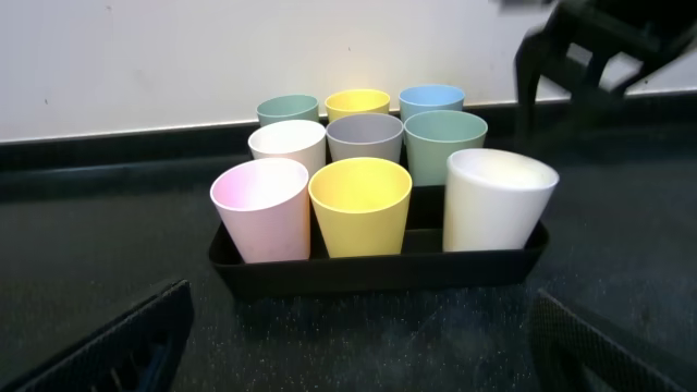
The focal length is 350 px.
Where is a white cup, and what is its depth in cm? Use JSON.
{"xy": [492, 197], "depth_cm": 26.5}
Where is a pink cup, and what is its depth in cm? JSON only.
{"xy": [267, 222], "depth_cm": 27.9}
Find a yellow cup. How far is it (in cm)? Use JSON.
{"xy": [359, 186], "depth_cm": 34.7}
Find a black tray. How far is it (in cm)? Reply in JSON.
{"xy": [425, 268], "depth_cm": 29.8}
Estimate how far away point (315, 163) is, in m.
0.374
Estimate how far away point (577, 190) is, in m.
0.436
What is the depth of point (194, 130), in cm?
56.2
